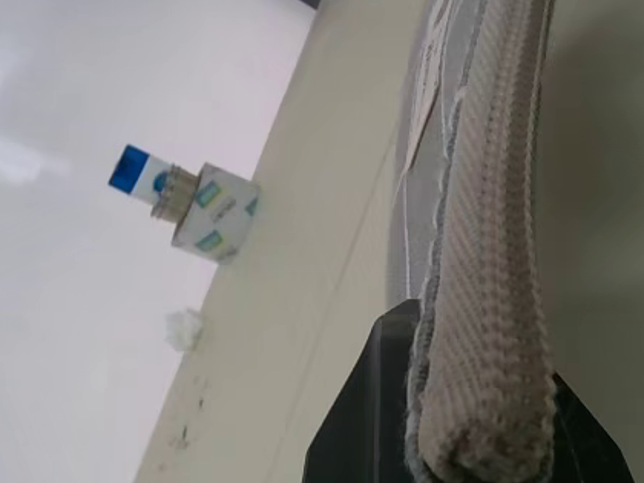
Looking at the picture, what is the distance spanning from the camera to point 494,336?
58 millimetres

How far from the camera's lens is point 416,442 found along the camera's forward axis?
6.0 cm

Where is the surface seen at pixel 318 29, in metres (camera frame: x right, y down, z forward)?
(-0.003, -0.233, 0.678)

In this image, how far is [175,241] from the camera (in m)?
0.596

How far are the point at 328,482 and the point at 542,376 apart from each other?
0.080 ft

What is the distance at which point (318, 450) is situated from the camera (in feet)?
0.216

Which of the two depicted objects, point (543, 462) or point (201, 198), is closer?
point (543, 462)

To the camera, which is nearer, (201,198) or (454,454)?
(454,454)

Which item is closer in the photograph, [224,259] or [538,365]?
[538,365]

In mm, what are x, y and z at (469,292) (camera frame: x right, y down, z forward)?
(15, 5, 62)

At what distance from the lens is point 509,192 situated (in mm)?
65

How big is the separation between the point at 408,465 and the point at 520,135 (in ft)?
0.128

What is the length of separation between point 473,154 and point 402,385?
28 mm

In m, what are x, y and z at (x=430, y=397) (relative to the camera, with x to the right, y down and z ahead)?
(0.011, 0.016, 0.060)

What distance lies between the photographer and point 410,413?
0.208ft

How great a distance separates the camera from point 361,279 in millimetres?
302

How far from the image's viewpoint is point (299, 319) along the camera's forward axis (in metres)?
0.363

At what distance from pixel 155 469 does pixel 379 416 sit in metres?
0.559

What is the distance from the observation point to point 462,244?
0.064 m
